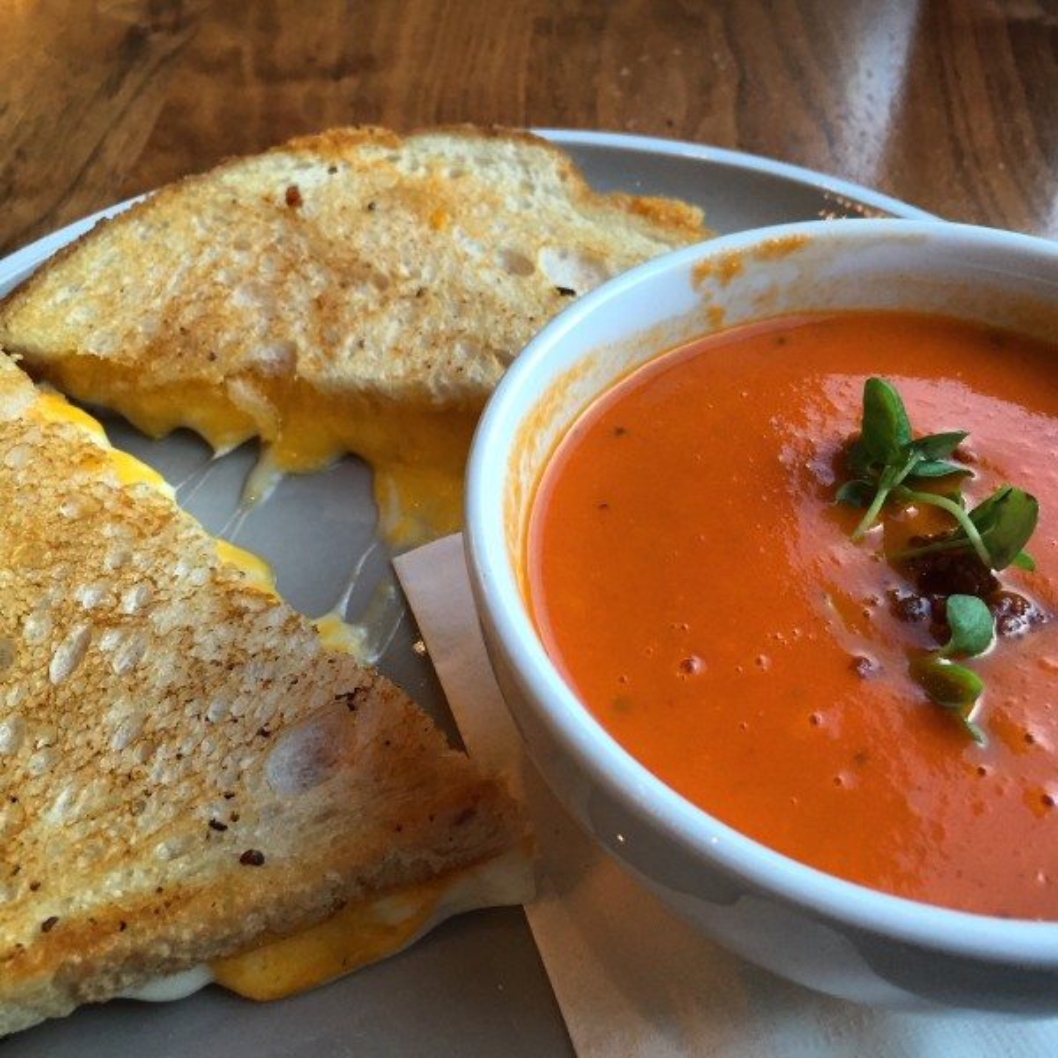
Give an estimate of the overall length of the microgreen garnish located at [972, 533]. I need it in millimetres.
About 55 mm

Set the gripper width for the microgreen garnish located at [972, 533]: how wide is it (millimetres)?
About 27 mm

